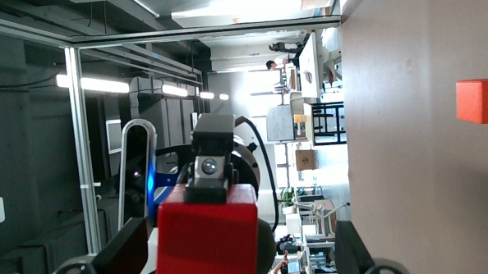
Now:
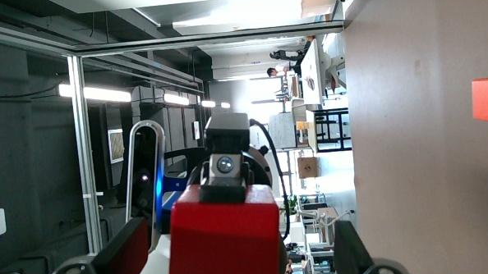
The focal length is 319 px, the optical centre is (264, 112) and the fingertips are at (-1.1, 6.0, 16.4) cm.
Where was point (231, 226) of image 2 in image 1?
[210, 223]
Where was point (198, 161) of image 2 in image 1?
[187, 159]
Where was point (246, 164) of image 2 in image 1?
[230, 165]
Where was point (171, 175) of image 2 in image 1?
[165, 168]
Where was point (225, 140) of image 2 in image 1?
[210, 142]
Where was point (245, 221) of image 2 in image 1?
[226, 220]
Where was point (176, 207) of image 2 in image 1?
[163, 207]
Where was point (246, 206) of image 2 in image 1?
[227, 206]
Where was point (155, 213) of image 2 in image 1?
[147, 208]
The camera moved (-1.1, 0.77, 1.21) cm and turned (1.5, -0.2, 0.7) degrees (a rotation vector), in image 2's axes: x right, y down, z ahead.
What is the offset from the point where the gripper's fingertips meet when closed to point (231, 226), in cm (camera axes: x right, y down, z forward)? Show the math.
Same point in image 1: (210, 223)
Lens distortion: small
Without the rotation = (210, 223) rotated by (-1.5, 0.2, -0.7) degrees = (212, 233)
Shift in x = 212 - 231 = -19 px
Pixels from centre = 212 - 264 = -52 px
Depth = (focal length * move right - pixels from centre * move ahead) / shift = (319 * (-1.1) - (-52) * 1.21) / (-19) = (-350.9 - (-62.92)) / (-19) = -287.98 / (-19) = 15.2 cm
Right of the camera = (x - centre x) * depth / focal length = (231 - 264) * 15.2 / 319 = -1.6 cm
Down from the camera = (y - centre y) * depth / focal length = (226 - 112) * 15.2 / 319 = 5.4 cm
From the fingertips = (right, down, depth) - fingertips = (-1.6, 5.4, 15.2) - (-1.1, 6.0, 16.4) = (-0.5, -0.6, -1.2) cm
Is that point where the fingertips would close? yes
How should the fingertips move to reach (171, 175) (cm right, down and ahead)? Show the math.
Same point in image 1: (165, 168)
Lens distortion: small
Without the rotation = (165, 168) rotated by (-1.5, 0.2, -0.7) degrees = (166, 178)
Shift in x = 166 - 171 = -5 px, too small to triangulate
Depth ~ 33.5 cm
Right of the camera ~ -9.9 cm
Down from the camera ~ 6.7 cm
From the fingertips = (right, down, depth) - fingertips = (-9.9, 6.7, 33.5) - (-1.1, 6.0, 16.4) = (-8.8, 0.7, 17.1) cm
Is that point where the fingertips would close? no
